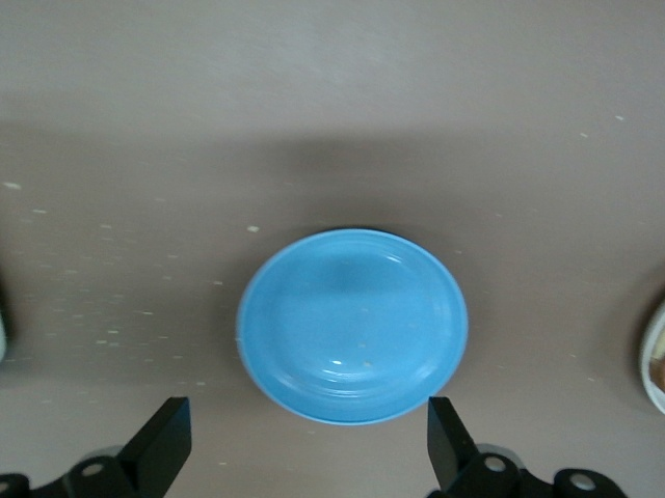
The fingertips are 19.8 cm off the table.
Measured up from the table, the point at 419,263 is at 1.5 cm.
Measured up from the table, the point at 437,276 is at 1.8 cm.
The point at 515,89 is 0.0 cm above the table.
